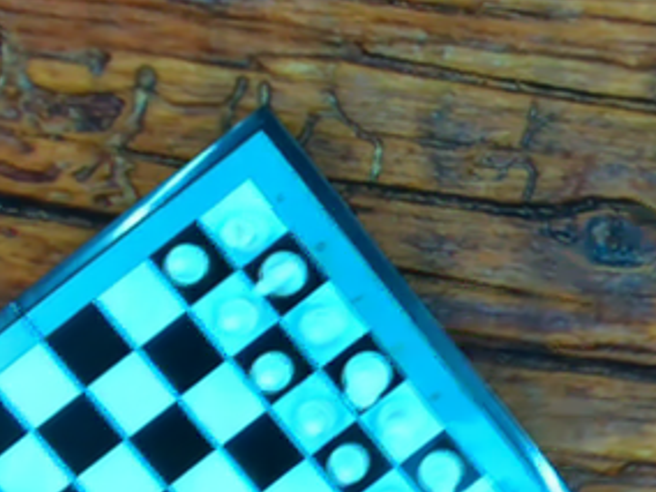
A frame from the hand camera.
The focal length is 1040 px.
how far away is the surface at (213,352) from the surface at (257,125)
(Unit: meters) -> 0.081
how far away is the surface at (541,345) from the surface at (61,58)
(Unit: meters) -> 0.200
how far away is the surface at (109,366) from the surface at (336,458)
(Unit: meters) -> 0.086
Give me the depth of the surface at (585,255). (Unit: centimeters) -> 37.7
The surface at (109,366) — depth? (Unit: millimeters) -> 377
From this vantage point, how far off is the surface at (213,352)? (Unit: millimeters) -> 373
